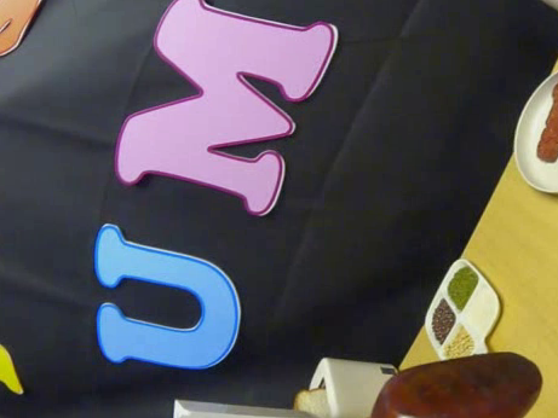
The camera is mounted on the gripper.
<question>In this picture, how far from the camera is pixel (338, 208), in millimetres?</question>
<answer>about 645 mm</answer>
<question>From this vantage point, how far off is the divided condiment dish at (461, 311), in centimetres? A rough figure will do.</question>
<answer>about 51 cm</answer>
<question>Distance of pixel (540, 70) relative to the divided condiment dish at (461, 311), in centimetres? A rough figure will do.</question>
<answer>about 52 cm</answer>
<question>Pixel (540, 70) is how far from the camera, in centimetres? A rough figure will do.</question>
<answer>about 55 cm</answer>
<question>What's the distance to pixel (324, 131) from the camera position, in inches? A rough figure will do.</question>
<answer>about 24 in</answer>
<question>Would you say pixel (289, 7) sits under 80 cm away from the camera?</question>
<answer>yes</answer>
